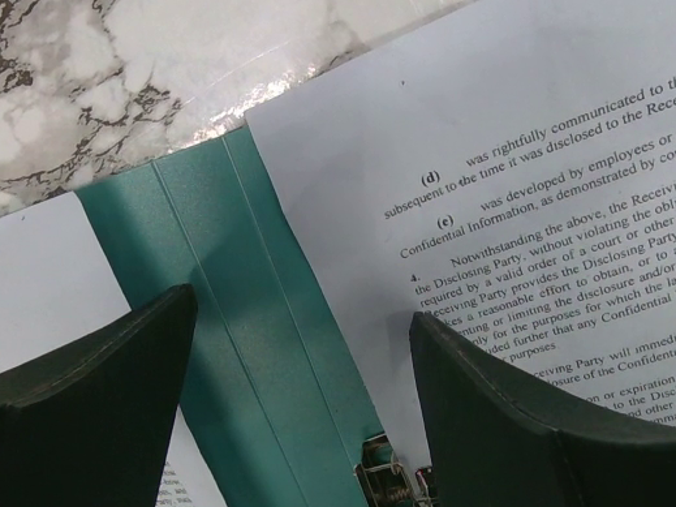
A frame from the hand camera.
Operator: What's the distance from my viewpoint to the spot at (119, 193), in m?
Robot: around 0.144 meters
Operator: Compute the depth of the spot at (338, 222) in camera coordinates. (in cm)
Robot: around 14.3 centimeters
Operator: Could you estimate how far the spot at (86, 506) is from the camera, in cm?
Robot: around 8.7 centimeters
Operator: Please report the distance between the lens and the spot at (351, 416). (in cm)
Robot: around 16.4 centimeters
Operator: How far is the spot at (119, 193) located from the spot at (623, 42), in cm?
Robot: around 13.6 centimeters
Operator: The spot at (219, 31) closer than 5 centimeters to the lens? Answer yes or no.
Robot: no
